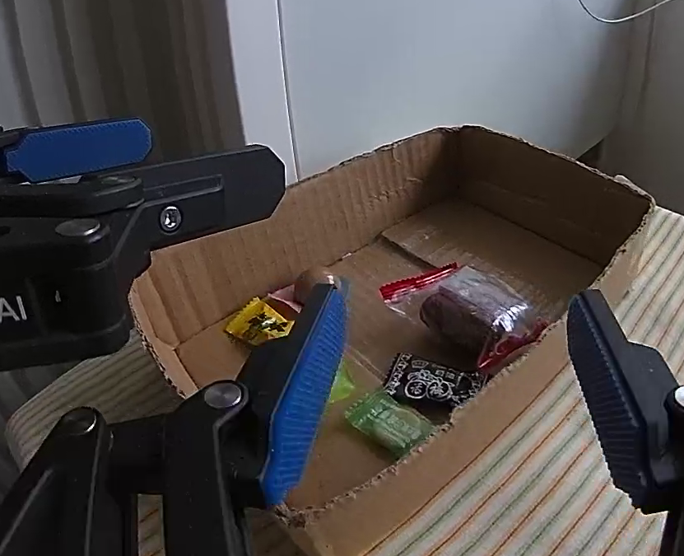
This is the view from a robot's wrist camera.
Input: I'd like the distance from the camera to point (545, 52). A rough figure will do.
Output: 20 in
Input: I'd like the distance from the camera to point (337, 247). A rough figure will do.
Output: 13 in
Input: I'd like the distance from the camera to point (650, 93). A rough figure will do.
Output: 26 in
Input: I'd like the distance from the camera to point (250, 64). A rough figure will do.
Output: 11 in
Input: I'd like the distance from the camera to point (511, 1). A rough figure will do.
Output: 16 in
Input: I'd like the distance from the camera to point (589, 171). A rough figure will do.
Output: 11 in
